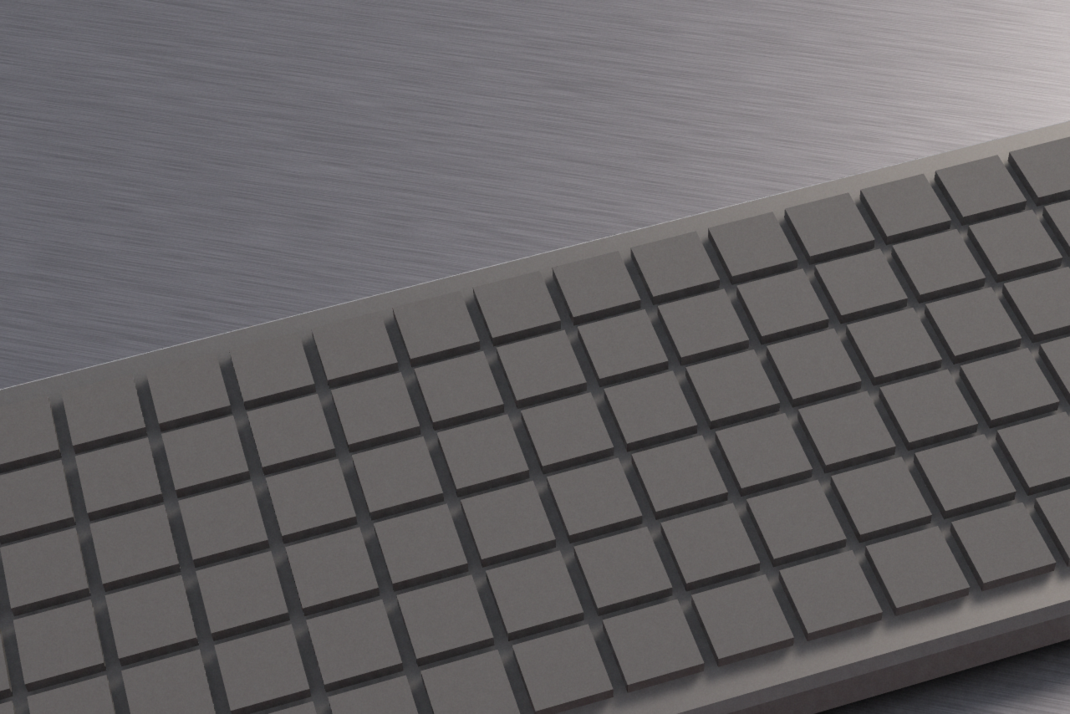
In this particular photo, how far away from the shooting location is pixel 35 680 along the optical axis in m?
0.44

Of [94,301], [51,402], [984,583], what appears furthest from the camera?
[94,301]

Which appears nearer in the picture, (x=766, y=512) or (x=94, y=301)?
(x=766, y=512)

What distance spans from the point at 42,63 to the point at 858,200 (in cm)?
22.0

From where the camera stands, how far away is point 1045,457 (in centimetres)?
46.7

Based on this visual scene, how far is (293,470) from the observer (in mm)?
476

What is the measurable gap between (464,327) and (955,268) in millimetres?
112

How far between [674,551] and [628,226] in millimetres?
110

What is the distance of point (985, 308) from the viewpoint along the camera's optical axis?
1.621ft

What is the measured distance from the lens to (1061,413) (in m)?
0.47

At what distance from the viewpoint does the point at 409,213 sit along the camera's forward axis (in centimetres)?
54.3

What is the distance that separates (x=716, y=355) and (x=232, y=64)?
16.8 cm

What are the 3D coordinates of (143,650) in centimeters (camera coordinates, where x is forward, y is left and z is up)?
(44.4, 7.9, -5.9)

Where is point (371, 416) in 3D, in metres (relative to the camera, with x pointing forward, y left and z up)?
(0.481, 0.036, -0.013)

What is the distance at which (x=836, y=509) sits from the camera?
464 mm

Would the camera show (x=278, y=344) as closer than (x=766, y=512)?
No

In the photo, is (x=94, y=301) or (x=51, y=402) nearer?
(x=51, y=402)

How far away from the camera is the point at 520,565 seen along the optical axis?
0.45 m

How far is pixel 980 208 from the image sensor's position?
0.51 meters

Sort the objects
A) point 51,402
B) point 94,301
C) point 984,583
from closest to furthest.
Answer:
point 984,583 < point 51,402 < point 94,301

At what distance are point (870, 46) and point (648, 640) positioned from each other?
0.667 feet

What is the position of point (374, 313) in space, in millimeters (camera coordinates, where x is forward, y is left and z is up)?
(500, 36, 10)

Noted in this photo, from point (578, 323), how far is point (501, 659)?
0.09 meters
